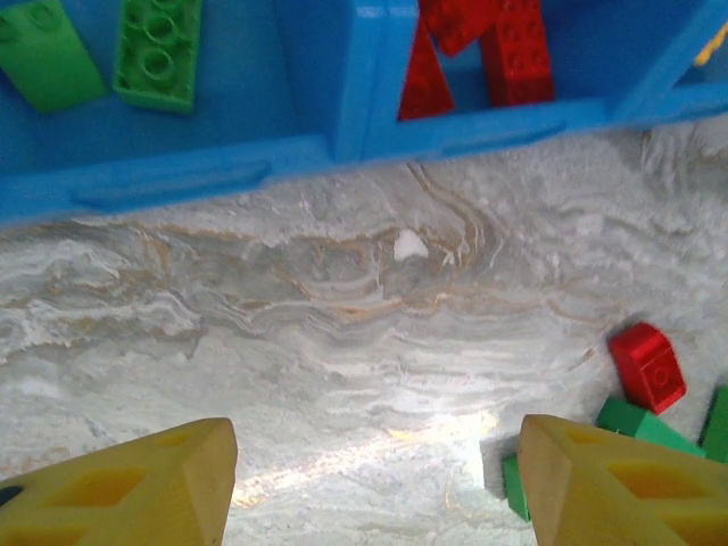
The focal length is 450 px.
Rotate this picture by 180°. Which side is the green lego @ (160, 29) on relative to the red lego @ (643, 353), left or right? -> Right.
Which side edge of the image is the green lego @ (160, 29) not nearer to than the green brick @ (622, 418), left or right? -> Right.
